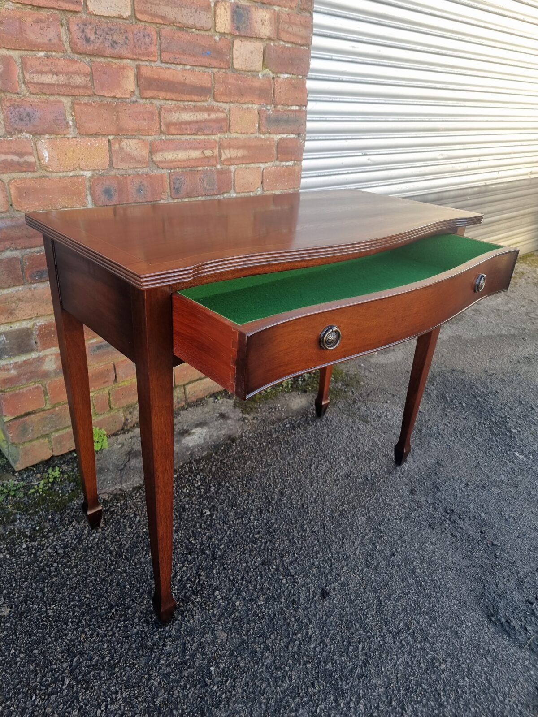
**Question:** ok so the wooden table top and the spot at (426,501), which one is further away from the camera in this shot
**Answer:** spot at (426,501)

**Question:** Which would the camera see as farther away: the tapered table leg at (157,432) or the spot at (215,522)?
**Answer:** spot at (215,522)

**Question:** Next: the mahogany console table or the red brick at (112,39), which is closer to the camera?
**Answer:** mahogany console table

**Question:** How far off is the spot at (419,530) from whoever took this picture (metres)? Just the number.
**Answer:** 1.92

